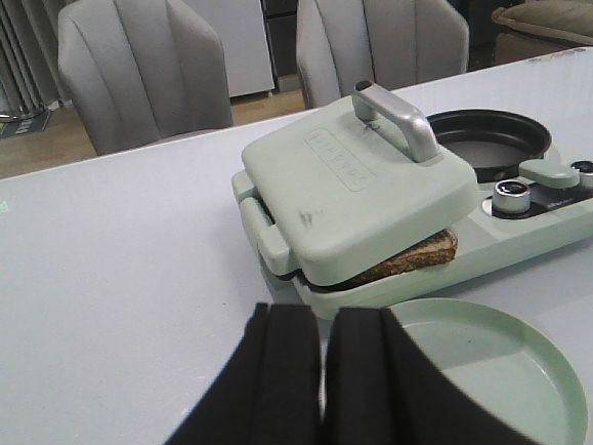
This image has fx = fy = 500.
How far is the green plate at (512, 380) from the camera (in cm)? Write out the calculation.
Actual size ≈ 15.6 cm
Edges: (414, 300), (588, 425)
Apparent size = √((588 − 414)² + (425 − 300)²) = 214 px
Depth = focal length × actual size / apparent size = 500 × 15.6 / 214 = 36.4 cm
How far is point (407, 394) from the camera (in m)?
0.079
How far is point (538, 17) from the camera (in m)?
1.723
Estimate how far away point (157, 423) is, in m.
0.387
